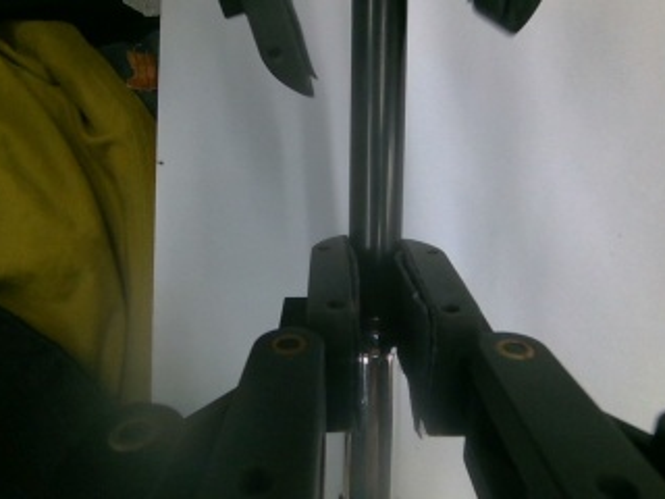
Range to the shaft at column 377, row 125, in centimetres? 8.0 centimetres.
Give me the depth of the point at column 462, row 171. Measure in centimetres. 17.6 centimetres.
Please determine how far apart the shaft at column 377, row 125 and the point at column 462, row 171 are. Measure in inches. 4.2 inches.
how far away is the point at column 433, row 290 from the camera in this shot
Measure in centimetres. 7.7 centimetres.
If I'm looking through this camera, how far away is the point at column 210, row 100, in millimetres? 194 millimetres.
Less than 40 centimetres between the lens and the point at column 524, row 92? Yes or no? Yes.
